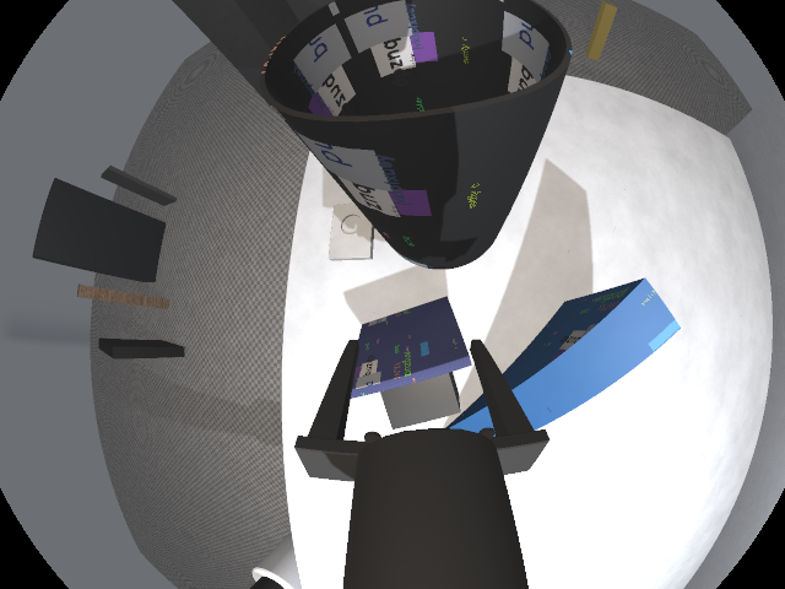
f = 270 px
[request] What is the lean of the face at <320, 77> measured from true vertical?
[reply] 0 degrees
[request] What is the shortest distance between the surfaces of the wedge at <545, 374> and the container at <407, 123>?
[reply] 8.8 cm
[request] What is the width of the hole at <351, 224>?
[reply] 2.3 cm
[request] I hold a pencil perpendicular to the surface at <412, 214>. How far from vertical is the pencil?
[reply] 90 degrees
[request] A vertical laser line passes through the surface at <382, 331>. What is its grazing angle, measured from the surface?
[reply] 32 degrees
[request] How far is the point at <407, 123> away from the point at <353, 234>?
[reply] 21.1 cm
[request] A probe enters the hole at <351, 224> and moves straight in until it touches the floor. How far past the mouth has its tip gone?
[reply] 0.3 cm
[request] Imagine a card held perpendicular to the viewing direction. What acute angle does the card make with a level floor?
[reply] 14 degrees
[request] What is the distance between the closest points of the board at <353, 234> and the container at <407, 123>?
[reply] 0.5 cm
